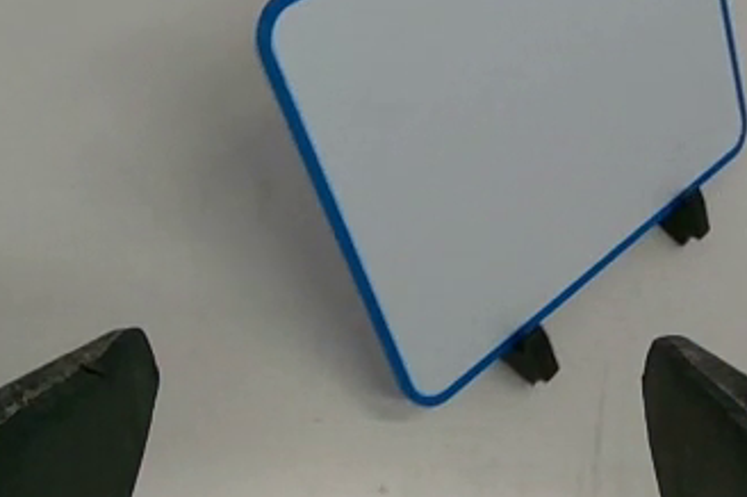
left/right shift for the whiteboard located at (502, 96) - Right: 41 mm.
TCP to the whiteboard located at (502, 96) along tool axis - 257 mm.
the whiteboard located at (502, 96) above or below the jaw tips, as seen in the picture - Above.
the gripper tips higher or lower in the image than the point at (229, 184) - Lower.
